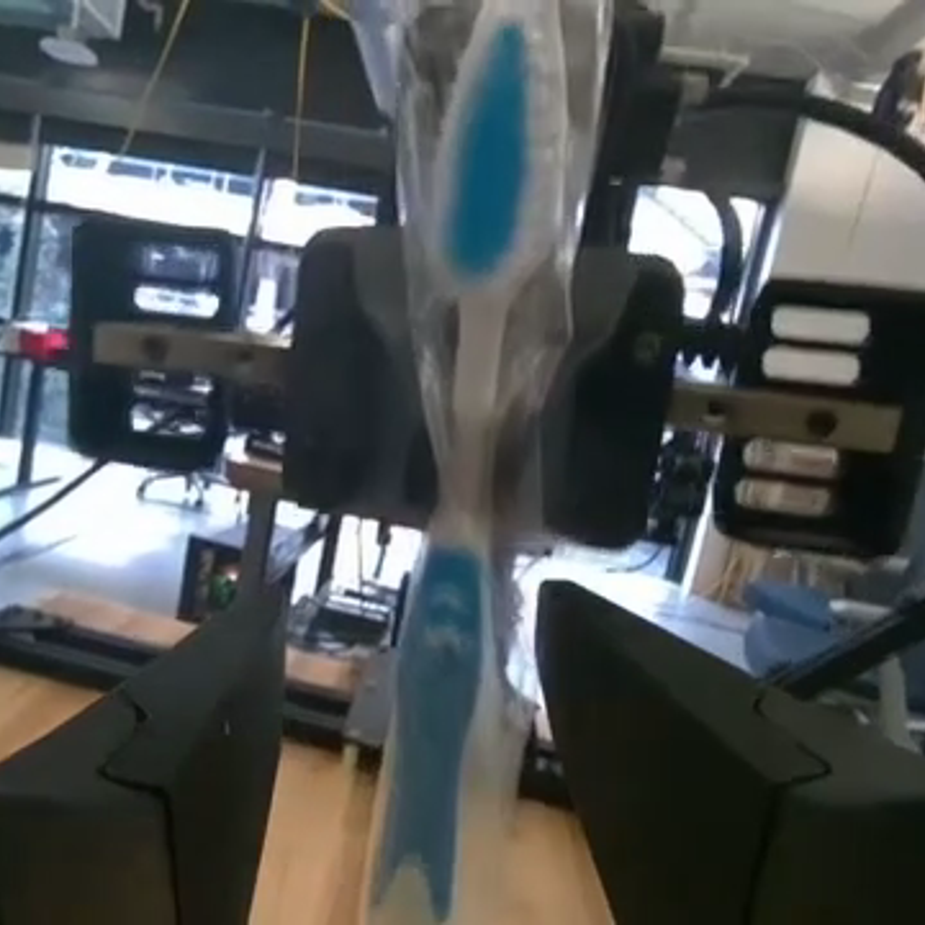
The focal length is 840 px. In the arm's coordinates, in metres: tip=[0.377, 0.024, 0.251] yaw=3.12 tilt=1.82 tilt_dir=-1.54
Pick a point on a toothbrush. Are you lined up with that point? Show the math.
Toothbrush: pixel (427, 826)
Spot straight below the gripper: (394, 739)
Offset right in the picture ≈ 0.006 m
Offset up in the picture ≈ -0.004 m
Picture right, in the arm's axes = (cos(yaw), sin(yaw)) = (cos(3.12), sin(3.12)) = (-1.000, 0.022)
Picture up, in the arm's axes = (-sin(yaw), cos(yaw)) = (-0.022, -1.000)
Move = offset right × picture right + offset up × picture up = 0.006 × (-1.000, 0.022) + (-0.004) × (-0.022, -1.000) = (-0.006, 0.004) m
Target = tip + move = (0.377, 0.024) + (-0.006, 0.004) = (0.371, 0.028) m
Distance to move = √((-0.006)² + 0.004²) = 0.007 m
Lined up (within 0.02 m)? 0.007 < 0.02, so yes
